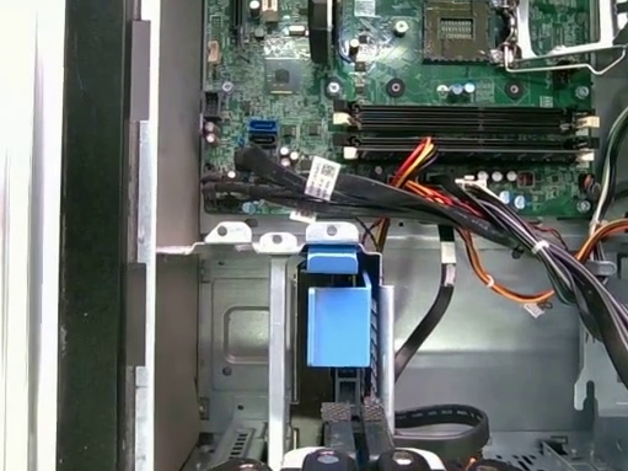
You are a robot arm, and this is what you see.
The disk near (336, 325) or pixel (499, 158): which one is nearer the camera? When the disk near (336, 325) and pixel (499, 158) are compared by distance to the camera, the closer is the disk near (336, 325).
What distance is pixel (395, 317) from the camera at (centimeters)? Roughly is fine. Pixel (395, 317) appears at a camera distance of 32 centimeters.
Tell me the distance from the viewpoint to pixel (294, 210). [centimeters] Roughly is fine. The estimated depth of pixel (294, 210) from the camera is 25 centimeters.
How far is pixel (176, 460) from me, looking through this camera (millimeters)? Looking through the camera, pixel (176, 460) is about 247 millimeters away.
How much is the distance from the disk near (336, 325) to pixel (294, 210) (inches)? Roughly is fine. Measured in 3D, the distance from the disk near (336, 325) to pixel (294, 210) is 4 inches.
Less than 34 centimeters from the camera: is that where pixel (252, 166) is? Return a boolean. true
